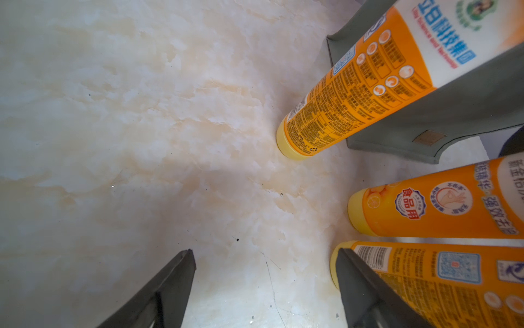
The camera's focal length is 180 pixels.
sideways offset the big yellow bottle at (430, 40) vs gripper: Best guess: 8.1 centimetres right.
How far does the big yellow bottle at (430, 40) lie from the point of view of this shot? Estimated at 8.9 centimetres.
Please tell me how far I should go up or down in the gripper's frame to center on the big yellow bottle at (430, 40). Target offset 9.6 centimetres up.
